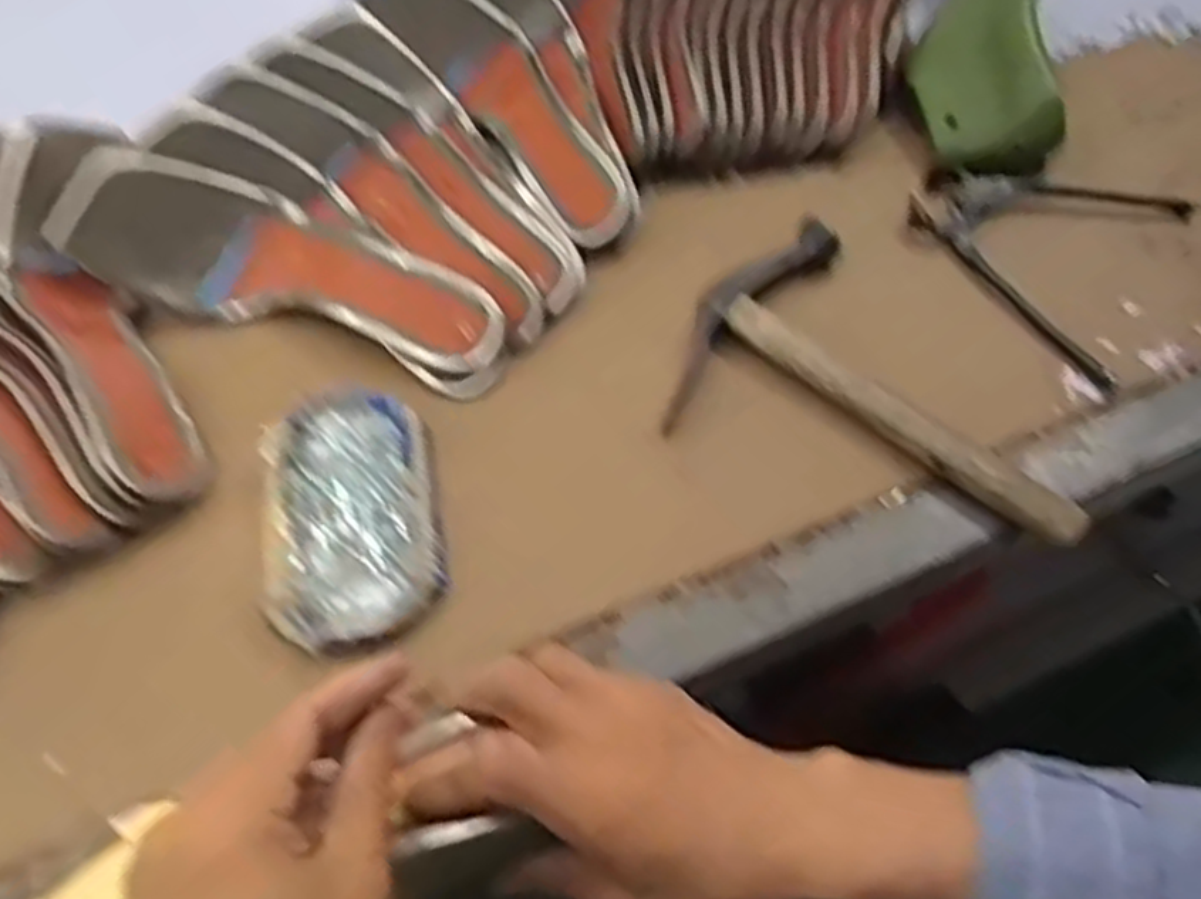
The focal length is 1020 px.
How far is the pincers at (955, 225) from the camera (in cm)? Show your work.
Endpoints: (933, 170), (1112, 393)
Actual size ≈ 16.8 cm
Size in the image = √((1112 - 933)² + (393 - 170)²) = 286 px
Distance from the camera = focal length × actual size / size in the image = 1020 × 16.8 / 286 = 59.9 cm
